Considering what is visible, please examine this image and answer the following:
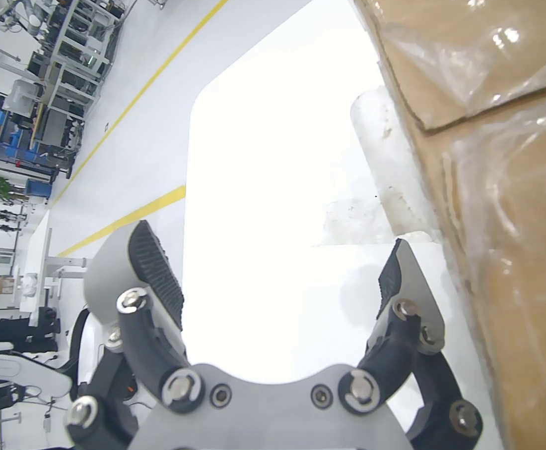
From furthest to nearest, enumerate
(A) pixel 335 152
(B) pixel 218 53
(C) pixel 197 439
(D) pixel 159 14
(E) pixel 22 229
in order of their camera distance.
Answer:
1. (E) pixel 22 229
2. (D) pixel 159 14
3. (B) pixel 218 53
4. (A) pixel 335 152
5. (C) pixel 197 439

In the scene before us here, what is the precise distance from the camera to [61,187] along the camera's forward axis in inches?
166.08

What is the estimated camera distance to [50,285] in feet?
11.137

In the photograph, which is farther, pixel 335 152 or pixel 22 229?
pixel 22 229

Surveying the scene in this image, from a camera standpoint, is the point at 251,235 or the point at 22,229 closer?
the point at 251,235

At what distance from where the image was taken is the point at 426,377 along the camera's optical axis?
0.246 feet

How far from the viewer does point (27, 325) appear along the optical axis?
264.8 centimetres

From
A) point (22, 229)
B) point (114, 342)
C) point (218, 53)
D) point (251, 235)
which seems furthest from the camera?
point (22, 229)

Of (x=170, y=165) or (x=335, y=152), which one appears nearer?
(x=335, y=152)

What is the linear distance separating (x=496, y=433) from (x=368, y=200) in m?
0.200

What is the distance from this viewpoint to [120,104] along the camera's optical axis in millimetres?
2777

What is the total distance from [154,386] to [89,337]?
1.929m

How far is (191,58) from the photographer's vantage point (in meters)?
1.852

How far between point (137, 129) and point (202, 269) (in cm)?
248.4

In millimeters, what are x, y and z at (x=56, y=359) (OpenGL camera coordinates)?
(-2686, -1669, -2728)

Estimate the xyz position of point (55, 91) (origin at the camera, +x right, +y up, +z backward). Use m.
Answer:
(-3.367, 2.069, -3.446)

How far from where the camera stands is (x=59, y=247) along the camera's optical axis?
3615mm

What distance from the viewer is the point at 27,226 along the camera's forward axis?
17.050 feet

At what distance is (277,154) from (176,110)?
189.4 cm

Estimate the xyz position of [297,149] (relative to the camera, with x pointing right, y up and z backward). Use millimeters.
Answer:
(30, 93, -291)

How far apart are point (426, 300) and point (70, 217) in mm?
4525

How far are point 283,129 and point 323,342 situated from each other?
0.258 meters

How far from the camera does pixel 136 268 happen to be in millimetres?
93
